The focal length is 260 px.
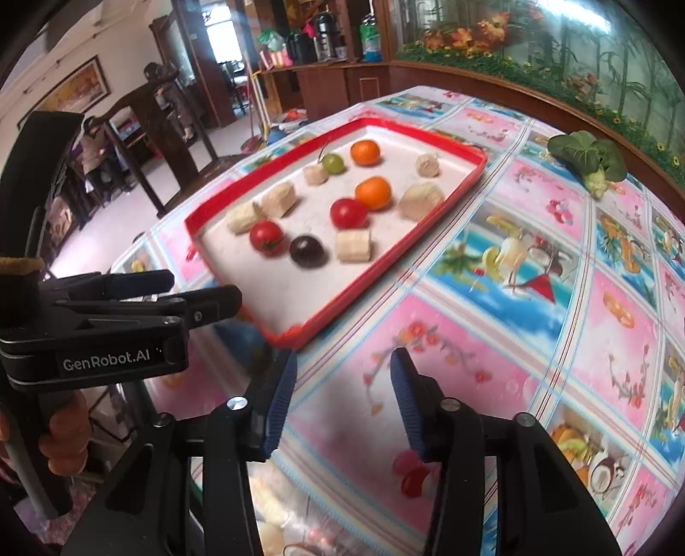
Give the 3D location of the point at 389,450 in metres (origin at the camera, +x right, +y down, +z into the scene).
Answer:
(0.029, 0.096, 0.130)

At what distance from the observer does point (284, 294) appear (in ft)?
0.657

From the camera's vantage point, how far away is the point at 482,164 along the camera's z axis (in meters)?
0.228

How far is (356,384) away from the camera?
0.157 metres

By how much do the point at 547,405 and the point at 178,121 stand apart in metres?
3.954

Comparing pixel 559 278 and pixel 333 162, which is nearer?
pixel 559 278

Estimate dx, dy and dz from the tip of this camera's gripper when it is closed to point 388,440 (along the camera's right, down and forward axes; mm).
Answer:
(27, 54, 4)

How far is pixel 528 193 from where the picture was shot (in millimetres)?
240

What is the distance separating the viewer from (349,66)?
1038 millimetres

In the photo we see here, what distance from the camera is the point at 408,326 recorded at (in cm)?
17.5

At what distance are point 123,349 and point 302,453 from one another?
11.6 centimetres

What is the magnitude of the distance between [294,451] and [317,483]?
0.96 inches

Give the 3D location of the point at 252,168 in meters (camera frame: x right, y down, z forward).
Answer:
(-0.120, -0.160, 0.322)

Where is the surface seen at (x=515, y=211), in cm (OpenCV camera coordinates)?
(18.4, -7.8, 22.4)

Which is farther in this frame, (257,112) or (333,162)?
(257,112)

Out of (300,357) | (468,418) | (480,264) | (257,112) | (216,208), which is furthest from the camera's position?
(257,112)

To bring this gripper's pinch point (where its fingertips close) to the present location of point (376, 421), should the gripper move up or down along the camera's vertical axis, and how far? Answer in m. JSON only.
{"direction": "down", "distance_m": 0.045}

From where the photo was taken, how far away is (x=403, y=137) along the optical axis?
312 mm

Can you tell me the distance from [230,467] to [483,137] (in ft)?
1.546

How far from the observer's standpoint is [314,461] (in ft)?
0.426

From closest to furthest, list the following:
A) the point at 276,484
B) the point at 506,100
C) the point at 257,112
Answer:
1. the point at 276,484
2. the point at 506,100
3. the point at 257,112

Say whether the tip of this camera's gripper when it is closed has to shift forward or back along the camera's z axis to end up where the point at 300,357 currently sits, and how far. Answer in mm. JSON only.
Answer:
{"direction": "forward", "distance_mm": 43}

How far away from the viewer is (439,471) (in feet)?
0.382

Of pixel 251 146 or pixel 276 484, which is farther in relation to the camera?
pixel 251 146

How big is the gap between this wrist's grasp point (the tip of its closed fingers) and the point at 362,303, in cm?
6.7

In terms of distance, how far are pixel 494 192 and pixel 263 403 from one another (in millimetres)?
295

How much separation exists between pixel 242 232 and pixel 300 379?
0.164 m
